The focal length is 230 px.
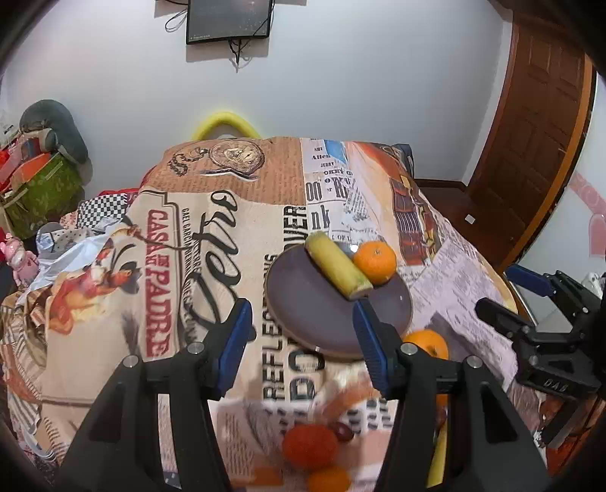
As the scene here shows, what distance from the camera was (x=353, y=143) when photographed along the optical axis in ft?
1.891

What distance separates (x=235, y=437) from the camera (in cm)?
15.9

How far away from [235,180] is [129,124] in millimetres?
1066

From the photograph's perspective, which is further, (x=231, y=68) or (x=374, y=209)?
(x=231, y=68)

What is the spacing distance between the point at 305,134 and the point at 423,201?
0.974 m

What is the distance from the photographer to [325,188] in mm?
466

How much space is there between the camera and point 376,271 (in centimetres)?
29.6

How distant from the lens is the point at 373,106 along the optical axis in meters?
1.205

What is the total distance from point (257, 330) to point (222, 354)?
7.25 inches

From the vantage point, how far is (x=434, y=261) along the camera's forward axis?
35.7 cm

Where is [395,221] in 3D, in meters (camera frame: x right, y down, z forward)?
(0.176, -0.042, 0.420)

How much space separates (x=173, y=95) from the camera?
0.875m

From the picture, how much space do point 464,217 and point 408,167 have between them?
0.734 metres

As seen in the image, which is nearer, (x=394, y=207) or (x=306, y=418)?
(x=306, y=418)

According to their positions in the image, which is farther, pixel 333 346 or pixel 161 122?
pixel 161 122

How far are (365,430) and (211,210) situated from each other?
37.8 centimetres

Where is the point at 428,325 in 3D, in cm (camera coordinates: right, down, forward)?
(17.3, 11.3, 27.5)

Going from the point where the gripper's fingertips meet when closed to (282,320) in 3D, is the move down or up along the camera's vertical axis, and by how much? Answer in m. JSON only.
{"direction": "down", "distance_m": 0.047}

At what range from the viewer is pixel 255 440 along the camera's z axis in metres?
0.158

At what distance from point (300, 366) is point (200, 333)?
12.0cm

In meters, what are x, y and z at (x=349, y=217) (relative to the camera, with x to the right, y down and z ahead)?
(0.083, -0.049, 0.421)

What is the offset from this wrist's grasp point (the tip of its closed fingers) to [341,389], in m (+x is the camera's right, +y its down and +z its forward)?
(0.038, 0.108, 0.064)

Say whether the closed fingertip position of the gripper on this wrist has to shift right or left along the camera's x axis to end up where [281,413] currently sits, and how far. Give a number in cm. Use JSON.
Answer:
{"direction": "left", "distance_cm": 2.1}

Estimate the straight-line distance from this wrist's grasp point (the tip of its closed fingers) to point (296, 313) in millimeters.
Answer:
140

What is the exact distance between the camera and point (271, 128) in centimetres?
118.2

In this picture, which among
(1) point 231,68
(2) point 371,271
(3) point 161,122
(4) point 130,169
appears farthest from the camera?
(4) point 130,169

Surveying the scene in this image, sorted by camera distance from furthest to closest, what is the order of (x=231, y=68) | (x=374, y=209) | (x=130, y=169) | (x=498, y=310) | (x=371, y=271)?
(x=130, y=169), (x=231, y=68), (x=374, y=209), (x=371, y=271), (x=498, y=310)
